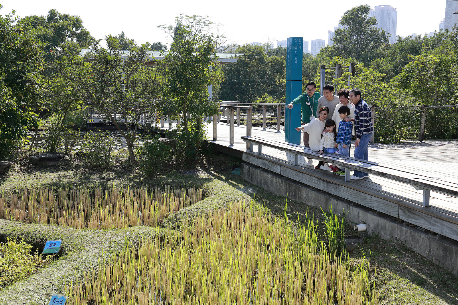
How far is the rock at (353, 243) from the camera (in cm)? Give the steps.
Opposite edges: (344, 241), (362, 241)
Real span ≈ 22.6 cm
Span in pixels = 362 - 344 = 18 px
Focal length ≈ 360 px
Depth = focal length * real span / span in pixels = 360 * 22.6 / 18 = 452.0 cm
